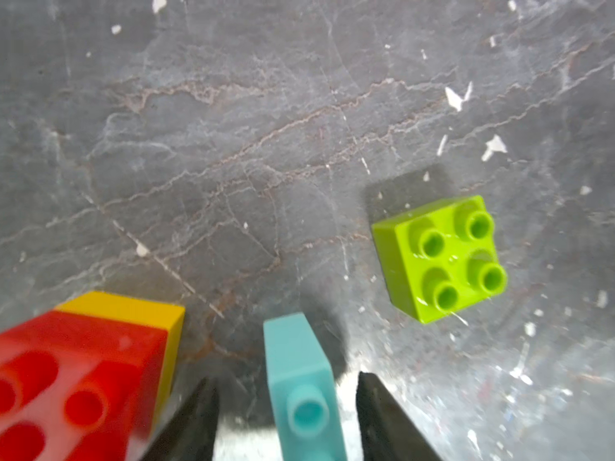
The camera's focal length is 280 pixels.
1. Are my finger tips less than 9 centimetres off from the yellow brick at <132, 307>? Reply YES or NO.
YES.
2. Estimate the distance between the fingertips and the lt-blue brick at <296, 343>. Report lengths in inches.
1.0
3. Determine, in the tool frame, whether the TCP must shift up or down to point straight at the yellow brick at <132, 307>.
up
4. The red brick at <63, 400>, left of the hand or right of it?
left
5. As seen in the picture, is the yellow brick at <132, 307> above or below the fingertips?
Above.
